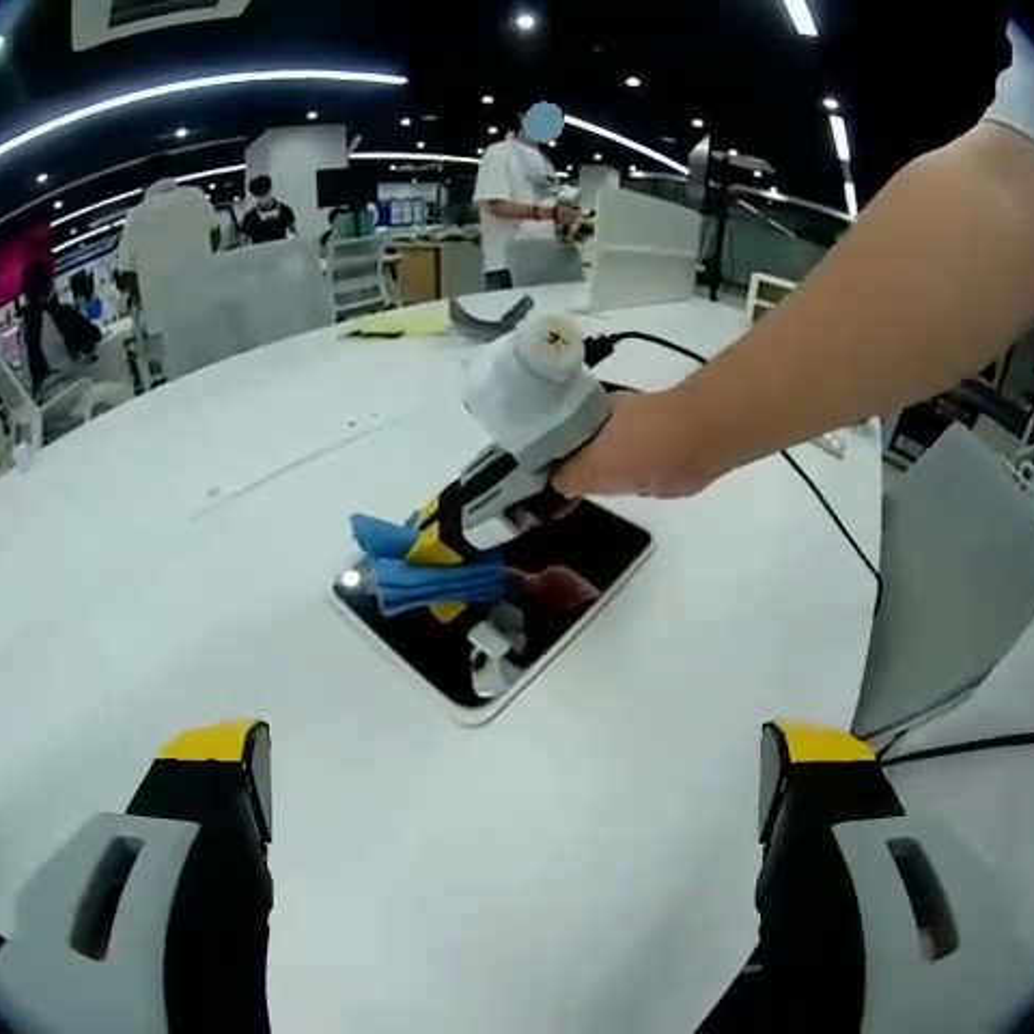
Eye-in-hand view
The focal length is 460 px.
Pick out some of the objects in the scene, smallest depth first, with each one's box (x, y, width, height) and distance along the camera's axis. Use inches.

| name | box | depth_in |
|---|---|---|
| black tablet | [332, 502, 321, 222] | 13.8 |
| gray chair | [159, 237, 175, 142] | 33.7 |
| yellow paper | [349, 306, 103, 30] | 39.1 |
| gray chair | [745, 271, 54, 52] | 45.2 |
| gray chair | [506, 239, 78, 48] | 58.6 |
| gray chair | [327, 233, 67, 88] | 102.5 |
| computer monitor | [317, 168, 56, 41] | 111.9 |

